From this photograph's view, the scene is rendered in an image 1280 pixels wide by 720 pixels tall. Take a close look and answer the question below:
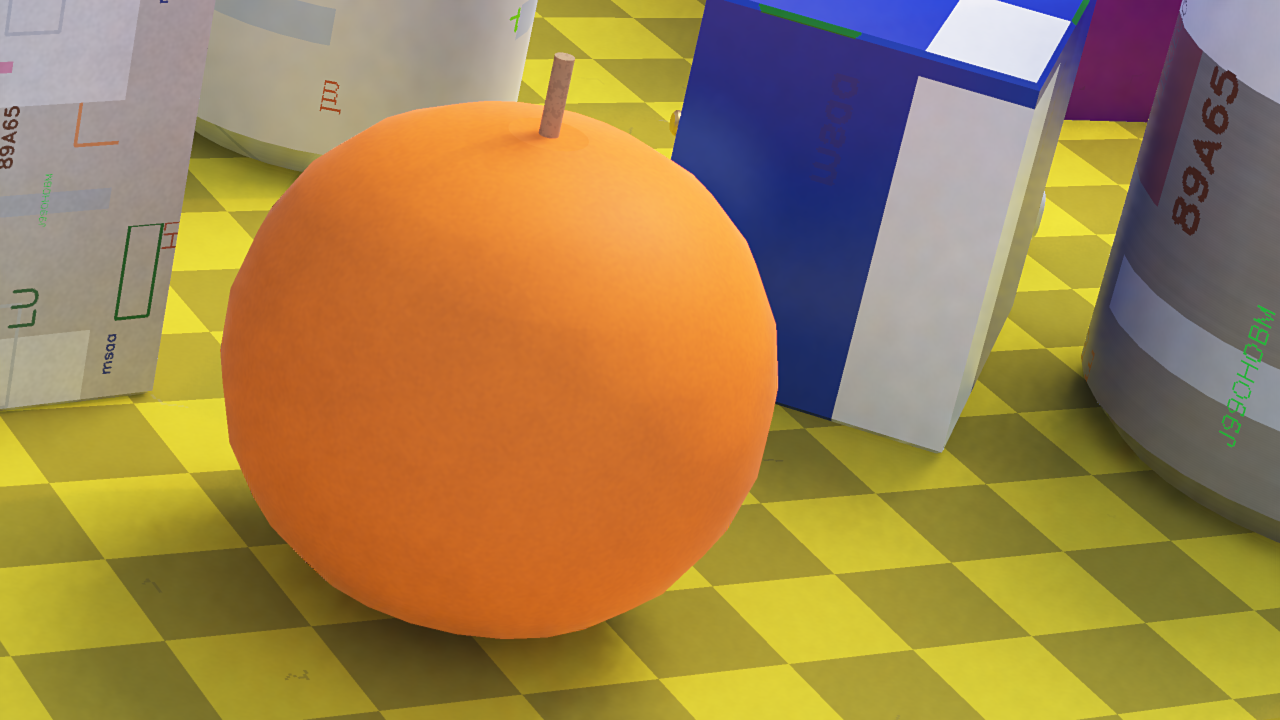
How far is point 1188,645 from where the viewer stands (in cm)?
47.2

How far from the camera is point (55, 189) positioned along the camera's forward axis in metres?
0.45

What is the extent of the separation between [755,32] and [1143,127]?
0.18m

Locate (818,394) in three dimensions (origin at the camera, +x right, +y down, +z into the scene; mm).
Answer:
(26, 5, 512)

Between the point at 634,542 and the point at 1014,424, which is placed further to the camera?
the point at 1014,424

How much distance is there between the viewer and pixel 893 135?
494mm

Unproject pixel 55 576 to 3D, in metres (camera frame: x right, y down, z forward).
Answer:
(-0.072, 0.027, 0.427)

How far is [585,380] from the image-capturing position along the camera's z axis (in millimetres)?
399

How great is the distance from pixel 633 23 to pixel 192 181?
5.29 inches

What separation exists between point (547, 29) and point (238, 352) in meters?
0.23

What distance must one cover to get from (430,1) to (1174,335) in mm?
128

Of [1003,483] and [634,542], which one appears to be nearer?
[634,542]

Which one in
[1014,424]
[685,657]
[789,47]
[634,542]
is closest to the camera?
[634,542]

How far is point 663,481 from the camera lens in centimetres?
40.7

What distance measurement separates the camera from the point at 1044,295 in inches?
22.63

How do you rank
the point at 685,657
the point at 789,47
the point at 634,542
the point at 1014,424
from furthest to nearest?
the point at 1014,424 → the point at 789,47 → the point at 685,657 → the point at 634,542

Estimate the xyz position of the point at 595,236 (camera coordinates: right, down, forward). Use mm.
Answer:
(-5, -14, 405)

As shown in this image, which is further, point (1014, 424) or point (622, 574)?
point (1014, 424)

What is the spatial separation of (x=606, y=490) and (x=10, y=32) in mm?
99

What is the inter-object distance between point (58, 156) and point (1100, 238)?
0.22 meters

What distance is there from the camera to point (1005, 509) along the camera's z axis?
499 mm

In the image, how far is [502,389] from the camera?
397 mm

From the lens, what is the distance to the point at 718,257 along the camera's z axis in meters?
0.42
